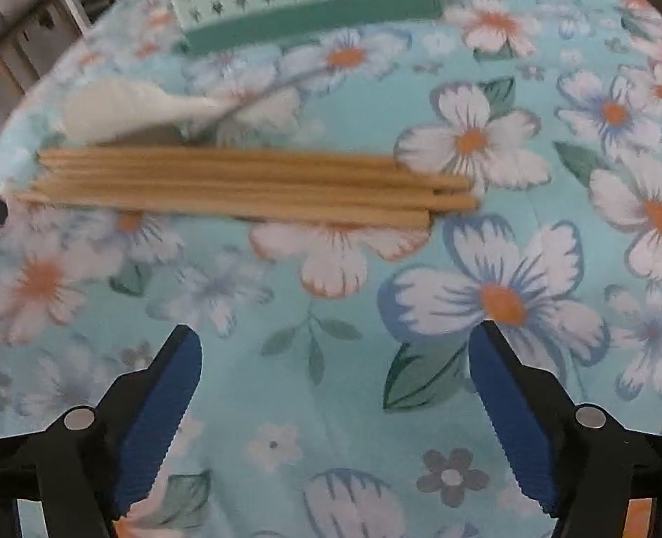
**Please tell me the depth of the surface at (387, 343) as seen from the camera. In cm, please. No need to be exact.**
13 cm.

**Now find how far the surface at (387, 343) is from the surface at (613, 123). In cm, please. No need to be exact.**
Straight line: 15 cm.

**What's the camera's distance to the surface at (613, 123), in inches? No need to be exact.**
7 in or so.

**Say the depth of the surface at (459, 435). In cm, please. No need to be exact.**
About 11 cm from the camera.

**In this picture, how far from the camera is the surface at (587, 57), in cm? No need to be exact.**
Around 20 cm.

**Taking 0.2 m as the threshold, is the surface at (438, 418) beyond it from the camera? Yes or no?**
no

